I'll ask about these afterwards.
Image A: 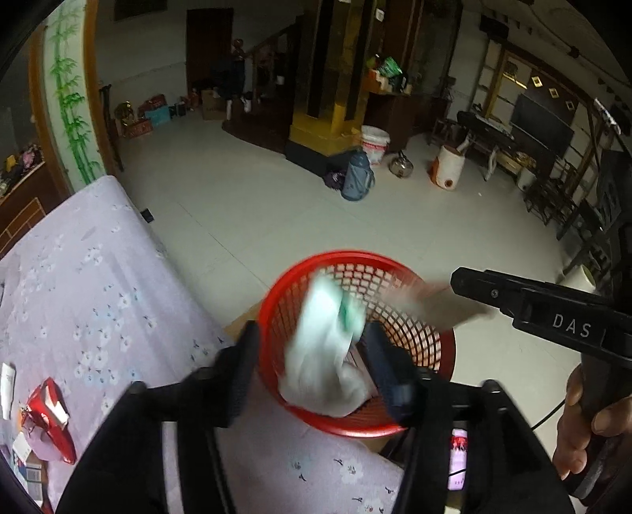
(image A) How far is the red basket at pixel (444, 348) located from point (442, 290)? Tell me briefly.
~0.10 meters
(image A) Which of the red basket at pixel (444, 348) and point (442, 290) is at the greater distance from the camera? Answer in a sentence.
It would be the red basket at pixel (444, 348).
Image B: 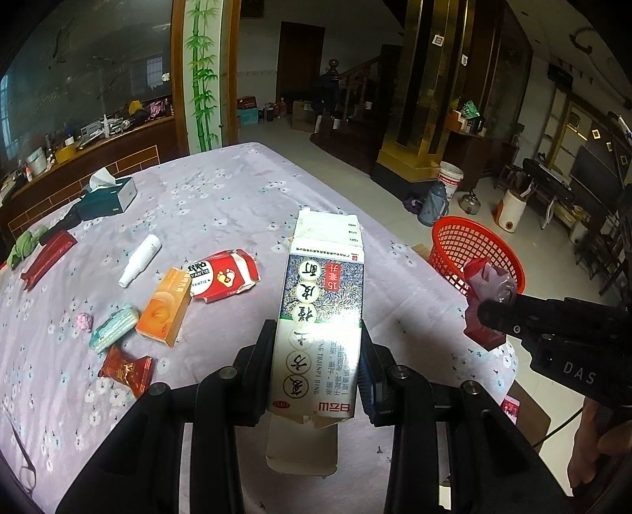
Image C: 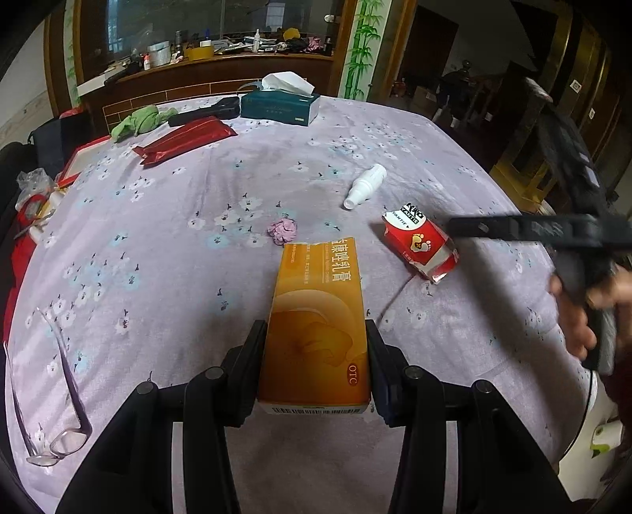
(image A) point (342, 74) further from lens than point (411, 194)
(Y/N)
N
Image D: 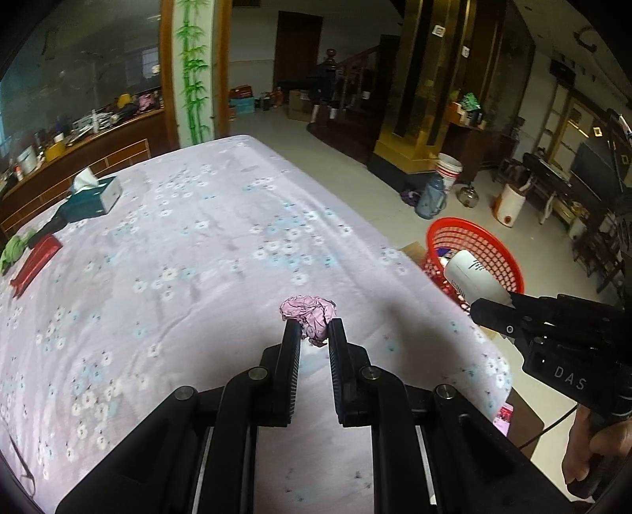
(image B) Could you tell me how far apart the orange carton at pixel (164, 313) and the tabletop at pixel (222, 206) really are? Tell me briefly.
Roughly 0.26 meters in a straight line.
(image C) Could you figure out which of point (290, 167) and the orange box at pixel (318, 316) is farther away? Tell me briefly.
Point (290, 167).
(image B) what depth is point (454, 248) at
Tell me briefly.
Depth: 0.46 meters.
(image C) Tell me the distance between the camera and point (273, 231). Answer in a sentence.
It's 0.23 meters away.
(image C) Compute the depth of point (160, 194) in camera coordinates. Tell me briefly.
0.26 meters.
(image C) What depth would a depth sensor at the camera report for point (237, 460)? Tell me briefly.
About 0.12 meters.
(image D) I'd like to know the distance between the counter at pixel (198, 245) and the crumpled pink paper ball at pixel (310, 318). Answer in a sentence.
It's about 0.28 meters.
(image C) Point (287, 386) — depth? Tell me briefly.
Maybe 0.09 meters.
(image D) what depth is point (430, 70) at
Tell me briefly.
About 1.24 meters.
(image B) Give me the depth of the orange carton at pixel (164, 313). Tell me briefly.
About 0.24 meters from the camera.
